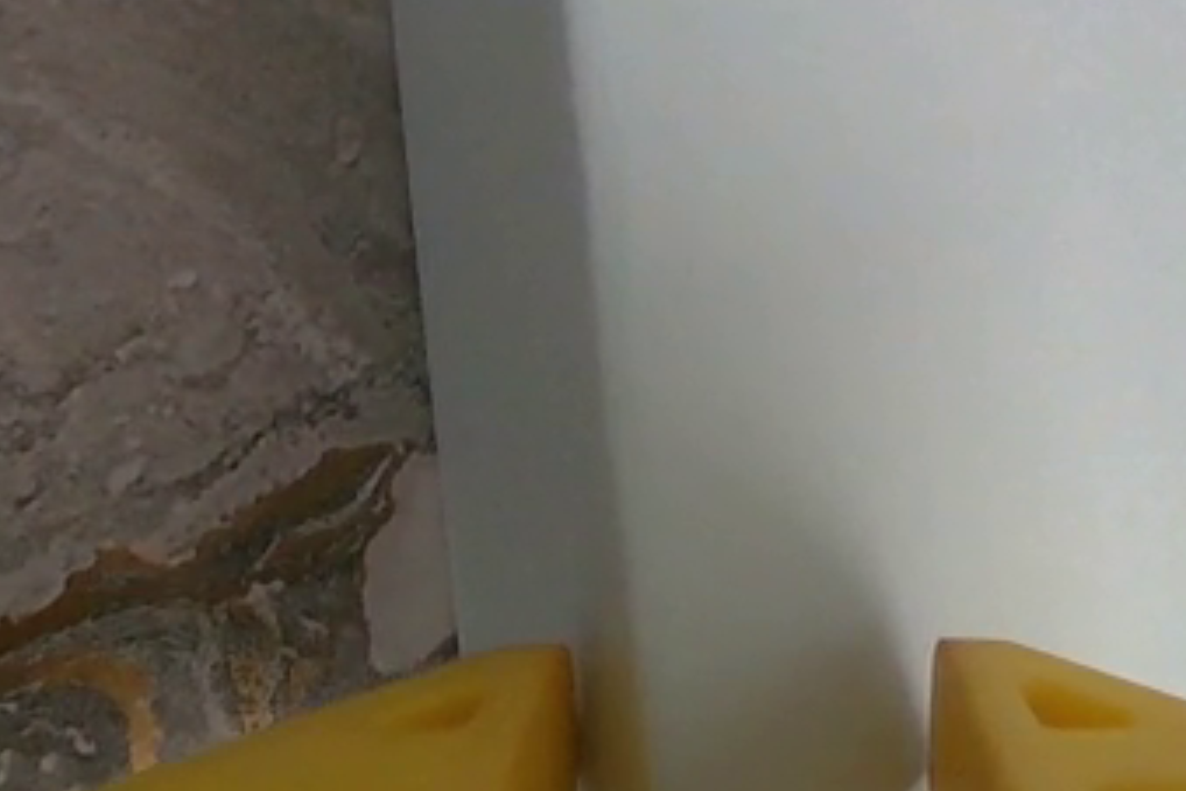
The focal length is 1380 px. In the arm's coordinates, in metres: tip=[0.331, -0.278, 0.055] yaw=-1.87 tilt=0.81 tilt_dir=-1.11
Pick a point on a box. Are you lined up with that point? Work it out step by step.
Box: pixel (995, 134)
Spot straight below the gripper: (750, 721)
Error right in the picture ≈ 0.018 m
Error up in the picture ≈ 0.041 m
Picture right, in the arm's axes = (cos(yaw), sin(yaw)) = (cos(-1.87), sin(-1.87)) = (-0.295, -0.956)
Picture up, in the arm's axes = (-sin(yaw), cos(yaw)) = (0.956, -0.295)
Move = error right × picture right + error up × picture up = 0.018 × (-0.295, -0.956) + 0.041 × (0.956, -0.295) = (0.034, -0.029) m
New position = tip + move = (0.331, -0.278) + (0.034, -0.029) = (0.365, -0.307) m
Length of the move = √(0.034² + (-0.029)²) = 0.045 m
Lined up (within 0.02 m)? 0.045 ≥ 0.02, so no
